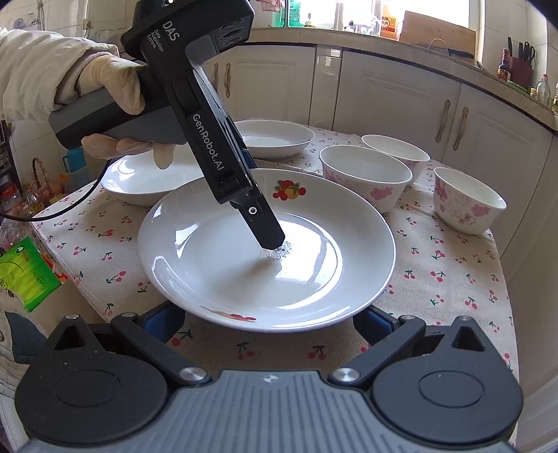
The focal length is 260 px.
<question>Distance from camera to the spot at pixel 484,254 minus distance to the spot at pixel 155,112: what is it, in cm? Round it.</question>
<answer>Around 7 centimetres, I think.</answer>
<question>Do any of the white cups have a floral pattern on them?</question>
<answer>Yes, they have pinkish floral patterns.</answer>
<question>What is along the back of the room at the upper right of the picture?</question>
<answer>It is a kitchen counter with light-colored cabinet doors below it.</answer>
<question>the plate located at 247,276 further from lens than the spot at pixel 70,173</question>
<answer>No</answer>
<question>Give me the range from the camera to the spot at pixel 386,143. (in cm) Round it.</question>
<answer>About 38 centimetres from the camera.</answer>
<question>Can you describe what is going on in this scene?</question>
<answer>A gripper with black fingertips is at the bottom of the view, facing a round table with a patterned cover, where white dishes and cups are set out. At the upper left, another black gripper-like tool held by a gloved hand reaches over a large white dish. Kitchen cabinets and a counter with various items are in the background.</answer>
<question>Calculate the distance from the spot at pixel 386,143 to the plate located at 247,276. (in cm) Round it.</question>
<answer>I'd say 36 centimetres.</answer>
